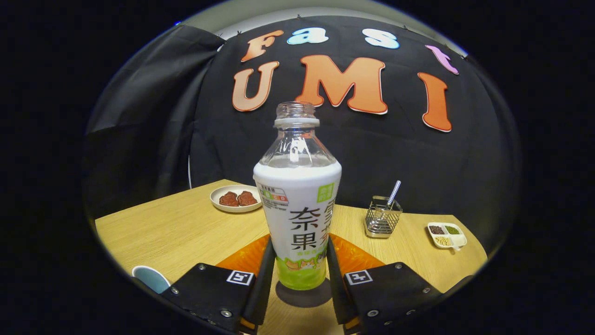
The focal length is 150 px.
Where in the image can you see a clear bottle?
(297, 204)

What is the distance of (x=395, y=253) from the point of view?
0.762ft

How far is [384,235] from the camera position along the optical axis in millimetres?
286

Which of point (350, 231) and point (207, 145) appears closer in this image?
point (350, 231)

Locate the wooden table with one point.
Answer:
(162, 232)

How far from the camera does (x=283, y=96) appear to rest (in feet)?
1.76

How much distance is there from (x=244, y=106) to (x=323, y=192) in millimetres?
715

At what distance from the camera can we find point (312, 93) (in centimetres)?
48.9

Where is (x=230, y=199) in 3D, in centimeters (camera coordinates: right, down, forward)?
(-21.9, 9.4, 43.3)

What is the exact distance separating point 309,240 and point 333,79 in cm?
57.7

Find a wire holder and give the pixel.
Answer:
(382,217)

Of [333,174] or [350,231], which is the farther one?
[350,231]

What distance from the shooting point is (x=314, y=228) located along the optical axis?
0.09m

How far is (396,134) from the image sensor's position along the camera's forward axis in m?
0.42

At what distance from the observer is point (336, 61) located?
1.397 ft

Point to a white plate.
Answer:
(236, 198)

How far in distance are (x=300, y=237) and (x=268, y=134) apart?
0.58m

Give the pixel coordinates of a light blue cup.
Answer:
(151, 278)

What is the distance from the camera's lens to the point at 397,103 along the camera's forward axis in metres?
0.39

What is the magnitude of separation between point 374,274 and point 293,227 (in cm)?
6.2

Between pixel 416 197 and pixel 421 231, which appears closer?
pixel 421 231

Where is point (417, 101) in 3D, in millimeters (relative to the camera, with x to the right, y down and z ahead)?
(411, -292, 361)
